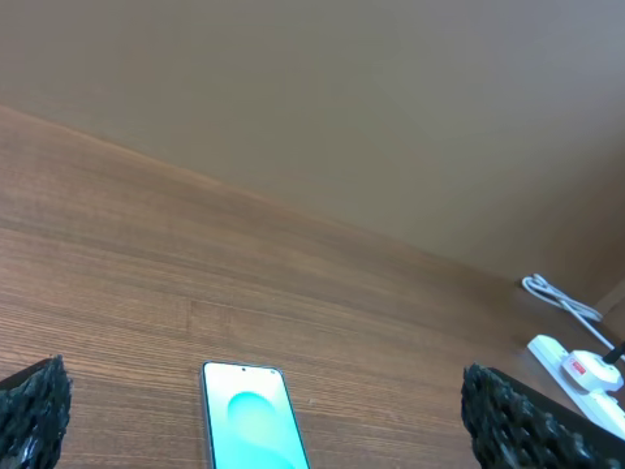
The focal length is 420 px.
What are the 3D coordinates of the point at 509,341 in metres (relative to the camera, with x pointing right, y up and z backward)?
(0.289, -0.159, -0.647)

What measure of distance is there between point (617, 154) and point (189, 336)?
0.807m

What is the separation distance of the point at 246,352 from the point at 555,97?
62.6cm

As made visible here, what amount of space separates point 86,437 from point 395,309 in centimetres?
40.2

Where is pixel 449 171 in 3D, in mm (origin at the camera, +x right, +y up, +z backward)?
(222, 103, -712)

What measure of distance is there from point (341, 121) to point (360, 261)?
0.203m

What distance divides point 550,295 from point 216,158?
0.728 meters

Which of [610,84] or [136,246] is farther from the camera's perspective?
[610,84]

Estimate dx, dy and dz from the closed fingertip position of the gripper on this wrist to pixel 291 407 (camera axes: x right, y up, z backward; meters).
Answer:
(-0.008, -0.100, -0.232)

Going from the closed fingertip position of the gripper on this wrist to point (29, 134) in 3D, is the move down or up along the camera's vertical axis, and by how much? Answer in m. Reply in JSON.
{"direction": "up", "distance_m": 0.152}

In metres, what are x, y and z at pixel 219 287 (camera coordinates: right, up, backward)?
(-0.093, -0.052, -0.412)

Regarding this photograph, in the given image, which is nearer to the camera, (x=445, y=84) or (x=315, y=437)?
(x=315, y=437)

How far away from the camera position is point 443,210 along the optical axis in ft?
2.479

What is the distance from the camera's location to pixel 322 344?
41.9 centimetres

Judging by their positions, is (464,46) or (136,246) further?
(464,46)

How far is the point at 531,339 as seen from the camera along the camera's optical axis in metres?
0.700

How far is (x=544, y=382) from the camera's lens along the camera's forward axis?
23.34 inches

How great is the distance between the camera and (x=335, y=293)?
1.687 ft

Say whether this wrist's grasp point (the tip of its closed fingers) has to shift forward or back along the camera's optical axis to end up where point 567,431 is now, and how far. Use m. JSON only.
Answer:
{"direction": "back", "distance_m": 0.024}

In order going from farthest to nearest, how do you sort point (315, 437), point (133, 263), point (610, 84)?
point (610, 84), point (133, 263), point (315, 437)

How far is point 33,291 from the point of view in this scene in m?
0.296

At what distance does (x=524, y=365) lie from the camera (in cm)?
60.8

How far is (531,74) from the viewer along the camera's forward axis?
0.652m

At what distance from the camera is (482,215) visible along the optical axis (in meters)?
0.785

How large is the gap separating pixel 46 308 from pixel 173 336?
3.78 inches

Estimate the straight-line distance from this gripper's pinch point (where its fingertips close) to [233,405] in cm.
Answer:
22.7

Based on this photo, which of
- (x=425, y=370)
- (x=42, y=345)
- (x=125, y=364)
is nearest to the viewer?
(x=42, y=345)
